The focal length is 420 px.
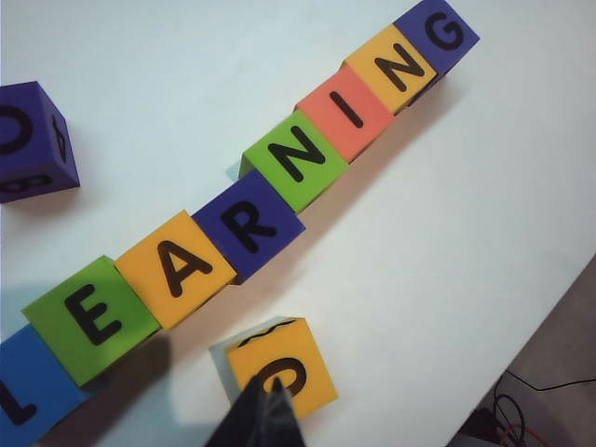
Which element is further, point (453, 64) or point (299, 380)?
point (453, 64)

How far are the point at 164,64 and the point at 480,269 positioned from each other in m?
0.290

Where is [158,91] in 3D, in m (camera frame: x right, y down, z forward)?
(-0.108, -0.098, 0.313)

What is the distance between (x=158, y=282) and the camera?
22.7cm

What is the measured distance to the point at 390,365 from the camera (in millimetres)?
308

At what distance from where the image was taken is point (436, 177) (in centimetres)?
34.4

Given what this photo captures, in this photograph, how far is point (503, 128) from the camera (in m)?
0.366

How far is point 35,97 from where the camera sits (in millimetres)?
246

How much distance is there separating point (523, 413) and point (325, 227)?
1.319 metres

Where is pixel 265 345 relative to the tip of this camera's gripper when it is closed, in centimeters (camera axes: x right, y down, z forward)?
(-1.4, 3.2, 15.1)

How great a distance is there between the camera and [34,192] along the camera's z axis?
27.7 cm

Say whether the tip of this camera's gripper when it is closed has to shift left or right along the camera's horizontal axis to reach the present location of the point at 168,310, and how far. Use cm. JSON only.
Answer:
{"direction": "left", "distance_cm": 6.4}

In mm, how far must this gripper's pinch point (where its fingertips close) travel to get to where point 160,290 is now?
149

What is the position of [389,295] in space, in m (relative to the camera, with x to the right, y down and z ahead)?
(0.063, 0.053, 0.318)

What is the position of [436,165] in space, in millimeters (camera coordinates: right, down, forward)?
(107, -49, 346)

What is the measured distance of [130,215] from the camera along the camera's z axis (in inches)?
11.53

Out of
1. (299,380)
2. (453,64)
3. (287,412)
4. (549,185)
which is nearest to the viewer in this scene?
(287,412)

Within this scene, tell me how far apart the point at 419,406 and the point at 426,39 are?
0.841 ft

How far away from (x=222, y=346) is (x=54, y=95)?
211mm

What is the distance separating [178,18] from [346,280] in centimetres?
23.9

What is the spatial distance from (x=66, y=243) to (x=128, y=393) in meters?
0.106

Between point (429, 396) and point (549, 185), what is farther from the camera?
point (549, 185)

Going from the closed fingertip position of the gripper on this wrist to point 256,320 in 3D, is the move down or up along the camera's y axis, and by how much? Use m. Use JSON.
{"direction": "down", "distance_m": 0.029}

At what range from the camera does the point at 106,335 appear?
0.724 ft

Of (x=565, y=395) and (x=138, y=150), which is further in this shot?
(x=565, y=395)

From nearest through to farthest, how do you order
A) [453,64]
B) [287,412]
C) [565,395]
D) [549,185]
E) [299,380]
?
[287,412] → [299,380] → [453,64] → [549,185] → [565,395]

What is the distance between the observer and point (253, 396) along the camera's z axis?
0.087m
